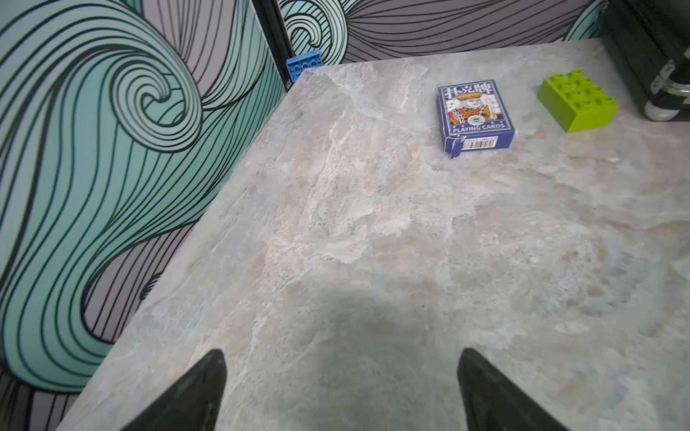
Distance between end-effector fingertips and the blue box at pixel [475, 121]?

25.0 centimetres.

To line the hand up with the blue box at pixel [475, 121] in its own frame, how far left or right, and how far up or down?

13.8 centimetres right and 5.9 centimetres up.

